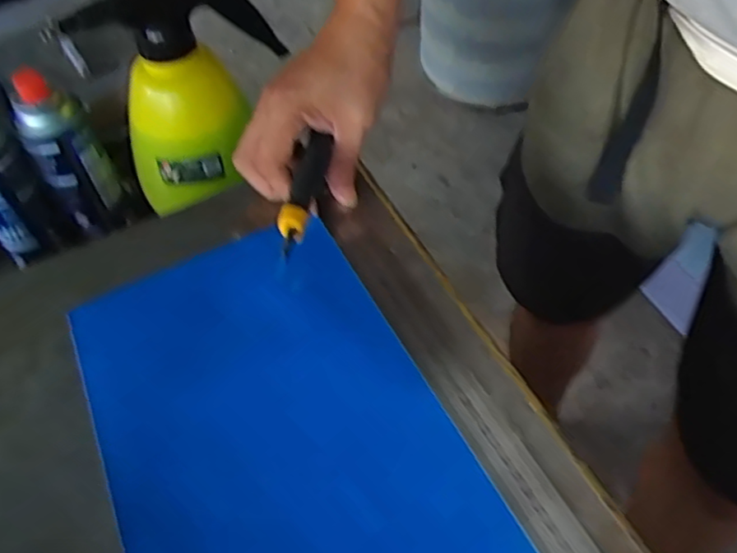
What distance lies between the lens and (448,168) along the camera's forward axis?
4.733ft

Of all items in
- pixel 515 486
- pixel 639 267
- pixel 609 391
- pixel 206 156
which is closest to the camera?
pixel 515 486

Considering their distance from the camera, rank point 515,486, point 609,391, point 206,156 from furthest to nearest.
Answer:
1. point 609,391
2. point 206,156
3. point 515,486

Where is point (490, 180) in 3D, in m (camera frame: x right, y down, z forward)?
(0.281, -0.221, 1.431)

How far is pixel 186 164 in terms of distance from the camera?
576mm

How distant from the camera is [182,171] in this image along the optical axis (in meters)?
0.578

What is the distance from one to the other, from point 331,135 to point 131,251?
0.539 feet

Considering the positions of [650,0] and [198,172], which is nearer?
[650,0]

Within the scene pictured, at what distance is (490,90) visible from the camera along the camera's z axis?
1578 mm

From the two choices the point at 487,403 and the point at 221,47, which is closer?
the point at 487,403

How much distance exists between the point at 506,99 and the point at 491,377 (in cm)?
135.3

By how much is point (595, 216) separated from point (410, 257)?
21.8 centimetres

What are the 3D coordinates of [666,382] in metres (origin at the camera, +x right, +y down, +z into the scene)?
(0.571, 0.203, 1.200)

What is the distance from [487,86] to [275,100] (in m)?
1.260

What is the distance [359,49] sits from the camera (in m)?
0.416

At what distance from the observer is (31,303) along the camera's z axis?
1.368ft

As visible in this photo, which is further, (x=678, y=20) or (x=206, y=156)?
(x=206, y=156)

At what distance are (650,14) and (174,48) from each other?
0.379 meters

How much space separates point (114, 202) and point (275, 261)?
0.958ft

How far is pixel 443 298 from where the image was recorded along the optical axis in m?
0.416

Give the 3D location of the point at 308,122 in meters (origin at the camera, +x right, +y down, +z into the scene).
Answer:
(-0.041, -0.106, 0.426)

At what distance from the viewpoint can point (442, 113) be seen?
168.9 cm

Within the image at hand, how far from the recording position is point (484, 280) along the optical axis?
1.227 m
